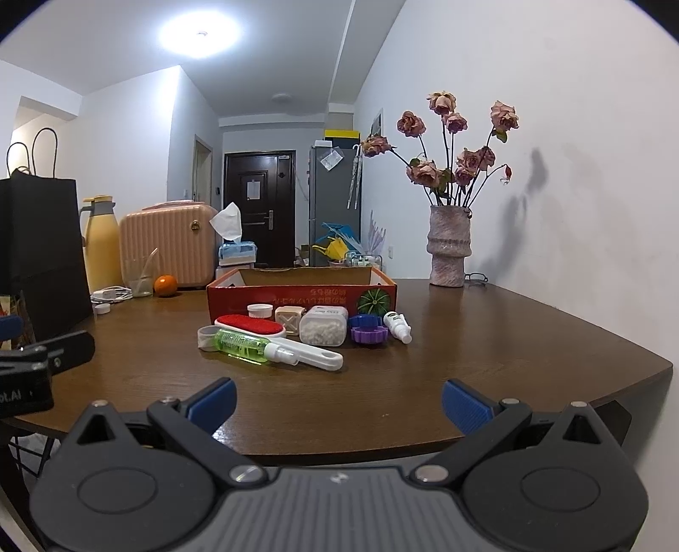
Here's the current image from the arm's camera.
What's the straight distance from the spot at pixel (x=492, y=117) over to the spot at pixel (x=268, y=240), in metres? Answer in JSON.
Answer:
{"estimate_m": 4.62}
Give me the depth of the spot at pixel (x=310, y=179). Measure in metres. Answer in JSON.
Answer:
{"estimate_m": 3.21}
distance the spot at pixel (x=310, y=179) and the spot at pixel (x=550, y=261)
Measure in metres. Answer in JSON.
Answer:
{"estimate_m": 2.94}
the spot at pixel (x=324, y=229) or the spot at pixel (x=268, y=240) nearer to camera
Answer in JSON.
Answer:
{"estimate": "spot at pixel (x=324, y=229)"}
